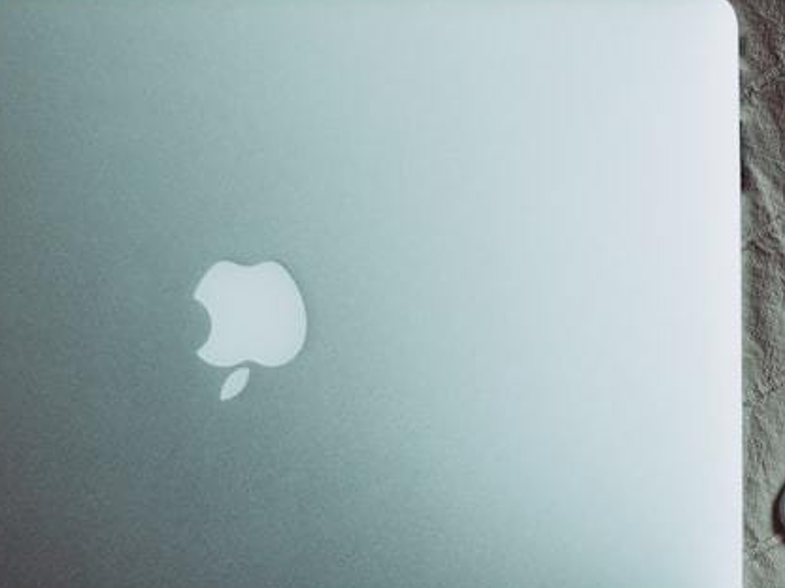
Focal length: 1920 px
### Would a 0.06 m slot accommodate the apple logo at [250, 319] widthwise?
Yes.

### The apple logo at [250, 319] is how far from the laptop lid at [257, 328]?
Approx. 0.4 cm.

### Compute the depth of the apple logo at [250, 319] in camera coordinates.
Approx. 62.6 cm.

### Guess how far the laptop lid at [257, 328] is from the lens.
Approx. 62.5 cm.

